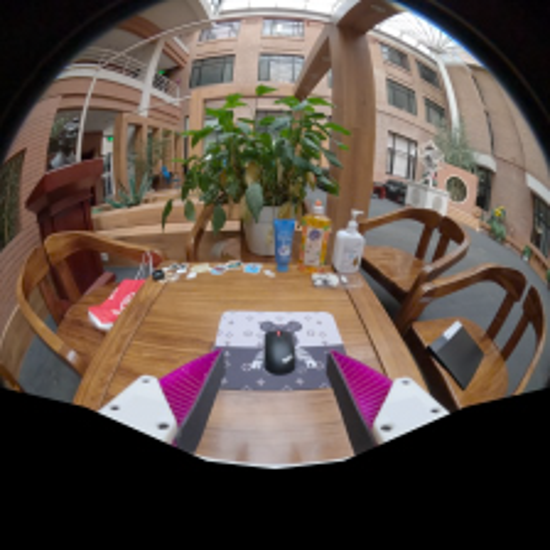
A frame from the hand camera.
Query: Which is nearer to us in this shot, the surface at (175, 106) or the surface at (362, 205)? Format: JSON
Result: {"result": "surface at (362, 205)"}
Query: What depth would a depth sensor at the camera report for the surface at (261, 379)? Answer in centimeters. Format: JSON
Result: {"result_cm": 33.4}
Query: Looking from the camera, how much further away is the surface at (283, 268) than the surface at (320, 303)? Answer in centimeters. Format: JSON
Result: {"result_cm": 13.9}
